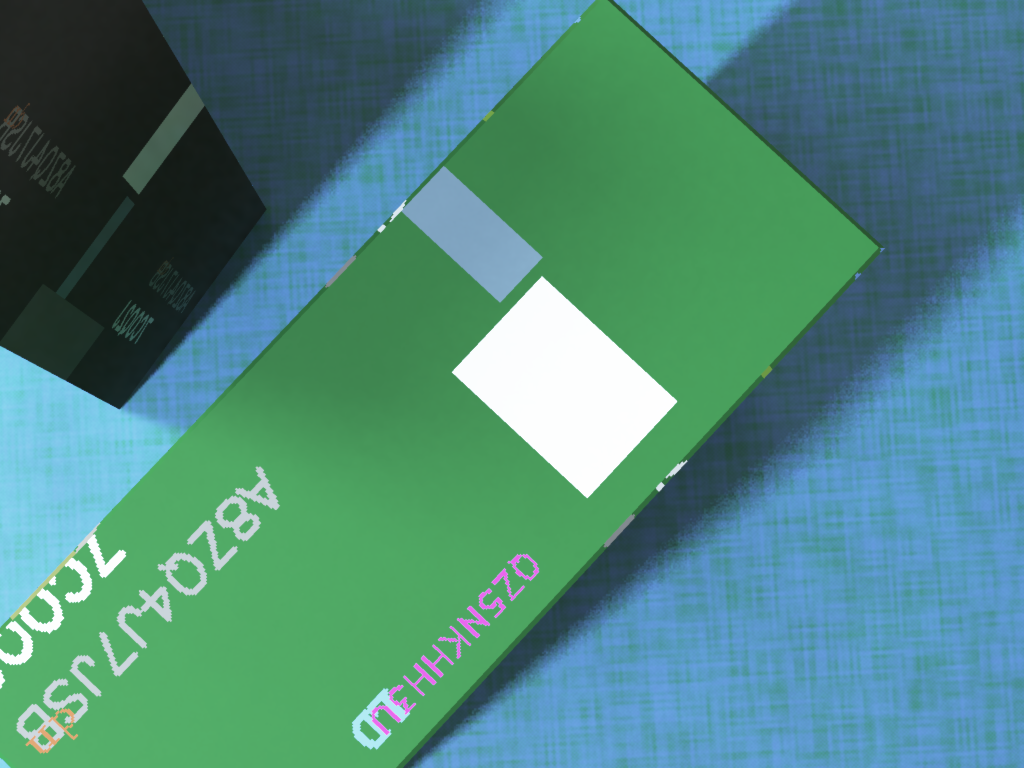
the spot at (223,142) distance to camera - 20.5 inches
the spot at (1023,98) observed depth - 24.1 inches
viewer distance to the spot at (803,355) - 23.9 inches
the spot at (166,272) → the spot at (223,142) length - 1.7 inches
